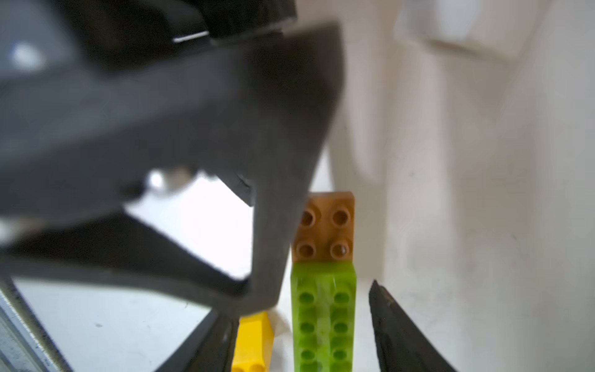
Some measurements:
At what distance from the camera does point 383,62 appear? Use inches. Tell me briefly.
Point 383,62 is at a depth of 5.1 inches.
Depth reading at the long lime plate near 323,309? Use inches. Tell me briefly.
The estimated depth of the long lime plate near 323,309 from the camera is 3.9 inches.
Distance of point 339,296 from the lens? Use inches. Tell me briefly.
The estimated depth of point 339,296 from the camera is 3.8 inches.
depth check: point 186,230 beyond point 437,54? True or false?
True.
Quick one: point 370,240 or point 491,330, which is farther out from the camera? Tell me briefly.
Ranking point 491,330 and point 370,240 by depth, the farther comes out as point 491,330.
